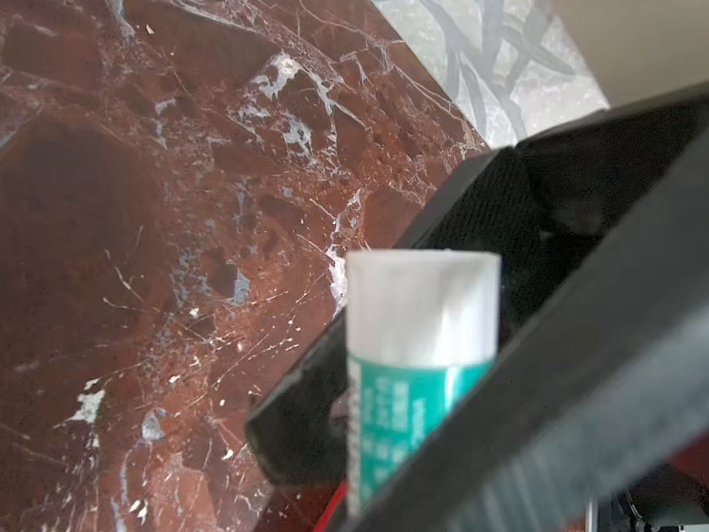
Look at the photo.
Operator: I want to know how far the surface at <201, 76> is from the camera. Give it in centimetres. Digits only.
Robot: 27.1
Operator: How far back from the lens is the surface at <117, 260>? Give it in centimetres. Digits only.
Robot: 20.1
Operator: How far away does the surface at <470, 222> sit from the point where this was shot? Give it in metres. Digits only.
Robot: 0.090
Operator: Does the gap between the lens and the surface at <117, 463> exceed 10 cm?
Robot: Yes
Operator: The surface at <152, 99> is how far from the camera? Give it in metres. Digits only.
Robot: 0.245
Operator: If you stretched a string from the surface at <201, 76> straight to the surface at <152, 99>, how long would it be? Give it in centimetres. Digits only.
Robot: 3.8
